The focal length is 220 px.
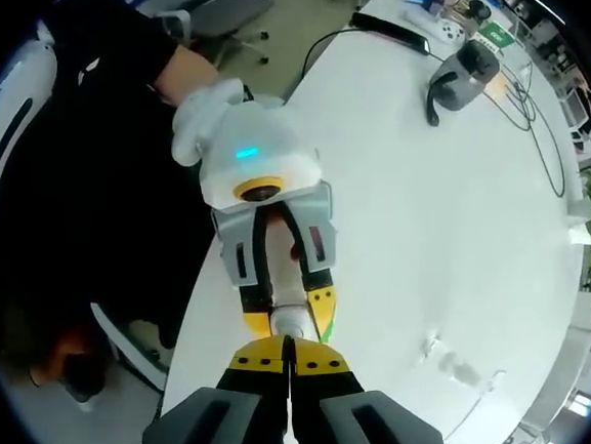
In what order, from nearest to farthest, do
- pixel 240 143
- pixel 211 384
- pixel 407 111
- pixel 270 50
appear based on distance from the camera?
1. pixel 240 143
2. pixel 211 384
3. pixel 407 111
4. pixel 270 50

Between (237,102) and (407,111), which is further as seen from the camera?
(407,111)

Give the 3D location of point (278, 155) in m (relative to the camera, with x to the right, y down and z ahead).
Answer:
(-0.008, -0.032, 0.101)

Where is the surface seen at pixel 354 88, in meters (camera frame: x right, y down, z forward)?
(0.085, -0.194, 0.264)

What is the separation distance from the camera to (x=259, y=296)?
16.2 cm

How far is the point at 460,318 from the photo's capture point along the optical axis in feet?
0.75

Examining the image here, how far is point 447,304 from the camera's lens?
0.756ft

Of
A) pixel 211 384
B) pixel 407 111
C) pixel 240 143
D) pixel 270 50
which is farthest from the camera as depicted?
pixel 270 50

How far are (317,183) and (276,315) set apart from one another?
9.9 cm

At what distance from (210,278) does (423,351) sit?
11.77 inches

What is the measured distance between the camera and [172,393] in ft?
0.71

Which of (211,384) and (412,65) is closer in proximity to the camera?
(211,384)

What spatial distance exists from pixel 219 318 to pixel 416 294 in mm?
244

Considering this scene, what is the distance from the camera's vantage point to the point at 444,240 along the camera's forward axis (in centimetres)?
24.0

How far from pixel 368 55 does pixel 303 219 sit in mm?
325

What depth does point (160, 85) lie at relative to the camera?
0.773 ft

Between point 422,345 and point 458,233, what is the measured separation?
0.16m

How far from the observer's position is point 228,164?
98 millimetres

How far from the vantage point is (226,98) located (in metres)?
0.11

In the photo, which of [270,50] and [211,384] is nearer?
[211,384]

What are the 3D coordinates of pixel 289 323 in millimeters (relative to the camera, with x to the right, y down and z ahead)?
(-4, 73, 145)

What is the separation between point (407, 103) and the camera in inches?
10.38

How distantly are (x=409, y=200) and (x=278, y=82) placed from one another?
123.9 centimetres
